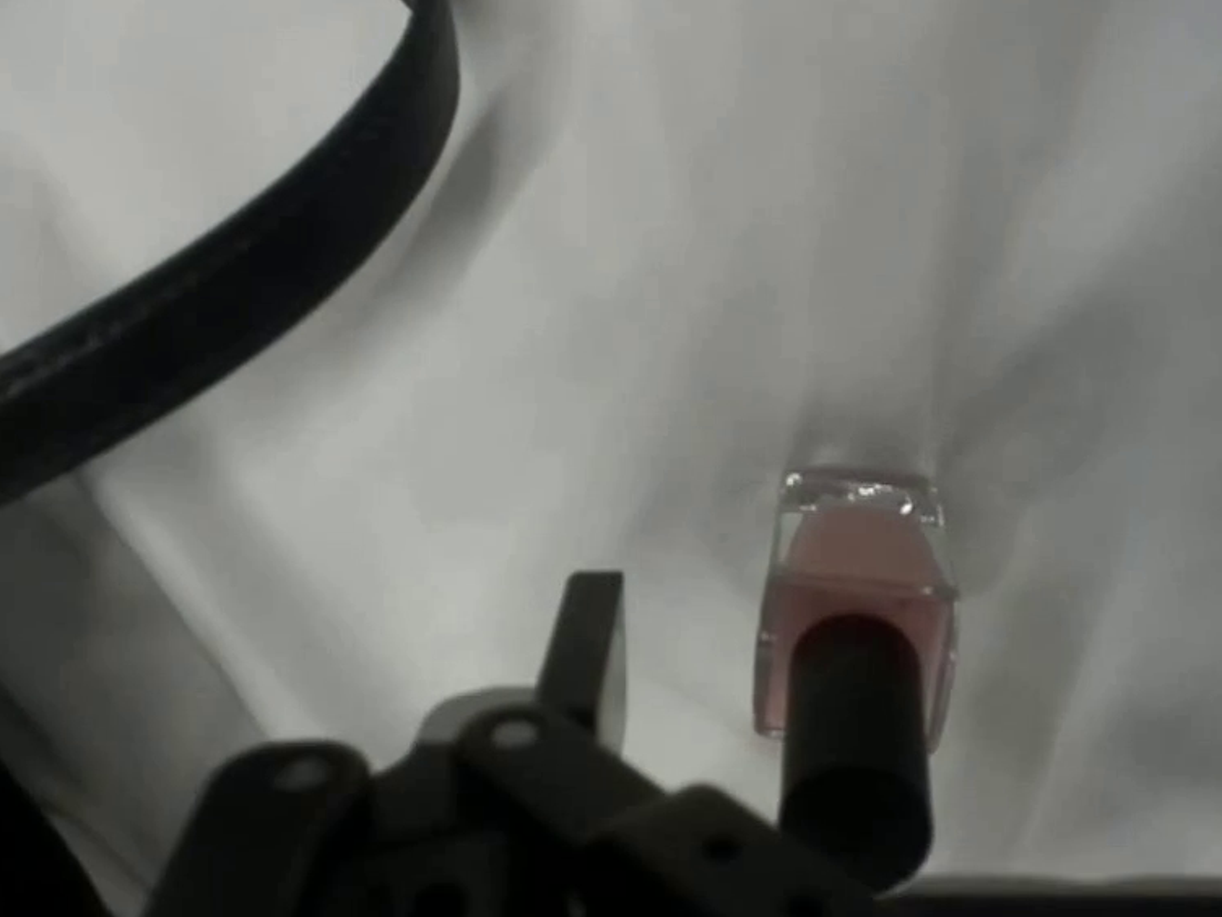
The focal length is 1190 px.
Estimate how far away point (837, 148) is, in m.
0.184
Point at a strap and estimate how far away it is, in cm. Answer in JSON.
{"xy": [20, 420], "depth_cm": 13.7}
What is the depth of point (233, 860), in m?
0.096
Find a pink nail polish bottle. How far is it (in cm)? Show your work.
Pixel: (857, 561)
Endpoints: (764, 598), (953, 613)
Size in the image = sqrt((953 - 764)**2 + (613 - 598)**2) = 190 px
Physical size ~ 2.6 cm
Distance from the camera = focal length * physical size / size in the image = 1190 * 2.6 / 190 = 16.3 cm
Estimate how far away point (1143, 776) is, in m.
0.212
